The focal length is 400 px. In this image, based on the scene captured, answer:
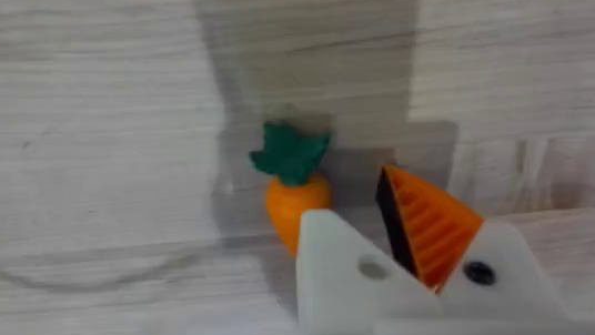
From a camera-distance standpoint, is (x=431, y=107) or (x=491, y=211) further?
(x=491, y=211)

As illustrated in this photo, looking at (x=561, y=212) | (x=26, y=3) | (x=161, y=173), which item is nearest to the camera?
(x=26, y=3)

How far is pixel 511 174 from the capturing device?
0.21 metres

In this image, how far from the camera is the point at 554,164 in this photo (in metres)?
0.21

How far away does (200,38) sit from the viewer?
0.526 feet

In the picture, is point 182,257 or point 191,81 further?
point 182,257

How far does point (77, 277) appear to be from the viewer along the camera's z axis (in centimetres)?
19.4

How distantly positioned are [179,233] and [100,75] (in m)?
0.08

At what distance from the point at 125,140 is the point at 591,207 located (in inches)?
9.60

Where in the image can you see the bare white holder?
(356, 294)

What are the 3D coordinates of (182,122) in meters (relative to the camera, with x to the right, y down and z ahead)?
(-0.049, -0.019, 0.172)

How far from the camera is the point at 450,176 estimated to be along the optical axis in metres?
0.21

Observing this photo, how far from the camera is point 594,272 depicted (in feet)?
0.82

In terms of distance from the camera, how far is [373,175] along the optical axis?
198 millimetres

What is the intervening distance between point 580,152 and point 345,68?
0.437 feet

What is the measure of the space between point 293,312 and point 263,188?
0.08m

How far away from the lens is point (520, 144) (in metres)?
0.20

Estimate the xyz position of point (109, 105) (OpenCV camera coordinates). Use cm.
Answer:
(-7.8, -2.5, 16.4)
